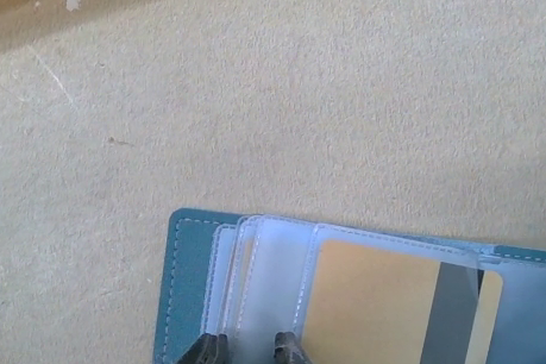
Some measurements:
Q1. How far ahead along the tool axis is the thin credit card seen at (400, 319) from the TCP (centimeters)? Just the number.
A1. 0.8

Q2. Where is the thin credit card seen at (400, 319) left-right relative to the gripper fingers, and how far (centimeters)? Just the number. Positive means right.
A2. +4.5

